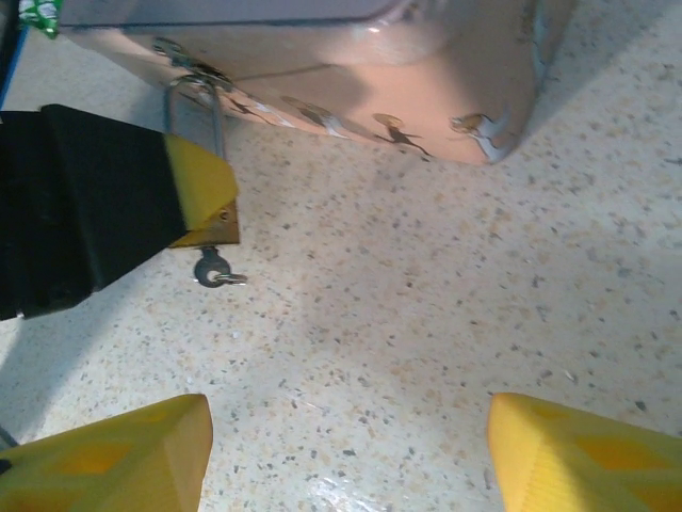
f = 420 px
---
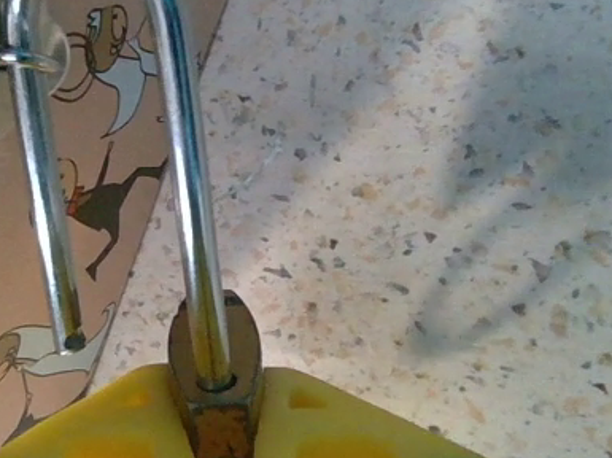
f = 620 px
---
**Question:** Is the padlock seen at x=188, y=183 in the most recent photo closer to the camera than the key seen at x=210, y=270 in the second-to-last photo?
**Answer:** Yes.

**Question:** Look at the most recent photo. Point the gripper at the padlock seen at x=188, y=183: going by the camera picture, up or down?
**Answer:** Up.

